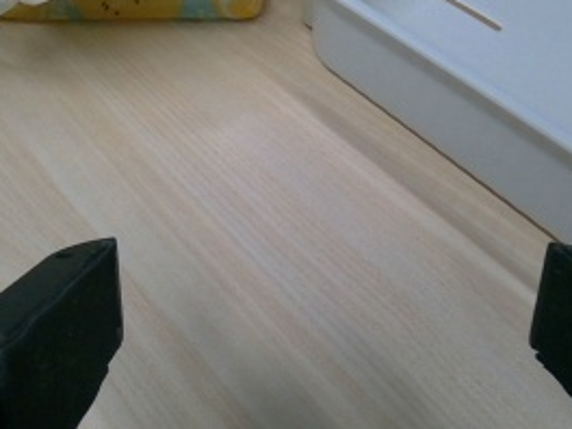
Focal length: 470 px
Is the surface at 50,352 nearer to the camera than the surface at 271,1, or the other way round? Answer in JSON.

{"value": "surface at 50,352"}

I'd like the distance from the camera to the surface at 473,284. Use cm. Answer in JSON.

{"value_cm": 14.5}

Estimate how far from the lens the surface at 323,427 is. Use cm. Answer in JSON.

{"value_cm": 12.5}

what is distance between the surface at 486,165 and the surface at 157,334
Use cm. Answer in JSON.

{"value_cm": 11.5}

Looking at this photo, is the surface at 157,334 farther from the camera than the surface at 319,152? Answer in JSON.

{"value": false}

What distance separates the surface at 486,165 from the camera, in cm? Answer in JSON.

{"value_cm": 15.2}

